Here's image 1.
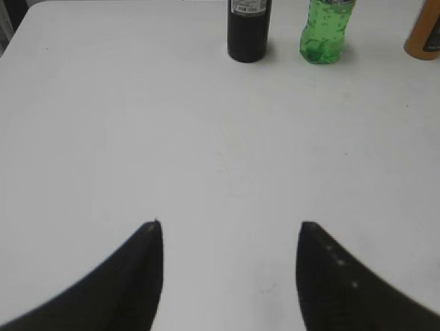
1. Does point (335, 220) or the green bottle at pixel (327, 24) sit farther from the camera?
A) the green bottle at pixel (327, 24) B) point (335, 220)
A) the green bottle at pixel (327, 24)
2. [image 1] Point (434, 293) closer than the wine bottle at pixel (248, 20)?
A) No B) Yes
B) Yes
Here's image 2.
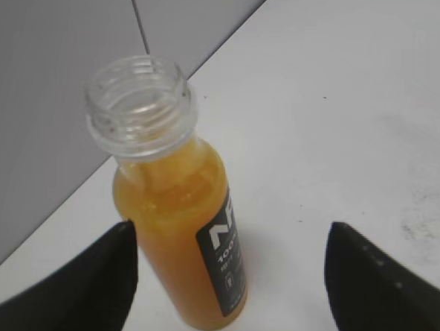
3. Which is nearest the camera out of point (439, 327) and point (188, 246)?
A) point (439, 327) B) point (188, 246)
A) point (439, 327)
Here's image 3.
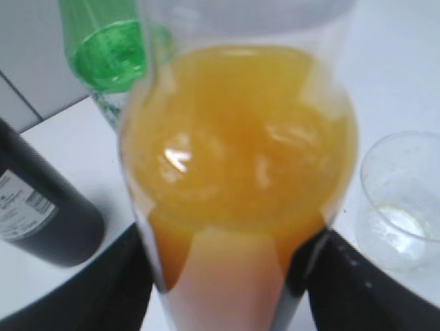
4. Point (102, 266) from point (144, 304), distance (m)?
0.026 metres
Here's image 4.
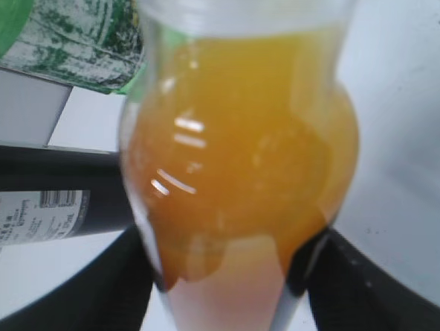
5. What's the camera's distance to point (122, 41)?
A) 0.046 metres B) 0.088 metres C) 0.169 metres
C) 0.169 metres
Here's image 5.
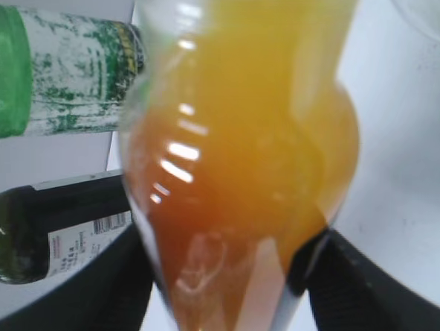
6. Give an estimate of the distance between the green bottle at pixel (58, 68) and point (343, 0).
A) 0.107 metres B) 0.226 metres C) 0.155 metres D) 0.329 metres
C) 0.155 metres
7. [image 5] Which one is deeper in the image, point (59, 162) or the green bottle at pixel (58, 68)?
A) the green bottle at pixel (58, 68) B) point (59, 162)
B) point (59, 162)
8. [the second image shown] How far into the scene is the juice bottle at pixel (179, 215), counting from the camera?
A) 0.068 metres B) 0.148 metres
B) 0.148 metres
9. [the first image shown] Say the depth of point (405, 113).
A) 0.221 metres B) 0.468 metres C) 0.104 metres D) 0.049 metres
B) 0.468 metres
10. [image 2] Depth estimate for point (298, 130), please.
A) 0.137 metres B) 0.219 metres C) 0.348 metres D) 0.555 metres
C) 0.348 metres
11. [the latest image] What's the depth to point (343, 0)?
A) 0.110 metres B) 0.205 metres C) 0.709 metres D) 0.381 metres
B) 0.205 metres
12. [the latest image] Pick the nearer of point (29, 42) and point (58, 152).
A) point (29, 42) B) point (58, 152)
A) point (29, 42)
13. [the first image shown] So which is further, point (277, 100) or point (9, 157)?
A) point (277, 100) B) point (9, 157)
A) point (277, 100)
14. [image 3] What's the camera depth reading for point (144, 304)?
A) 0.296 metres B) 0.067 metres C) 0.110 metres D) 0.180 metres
C) 0.110 metres
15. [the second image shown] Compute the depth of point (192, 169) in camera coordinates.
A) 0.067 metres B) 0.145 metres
B) 0.145 metres
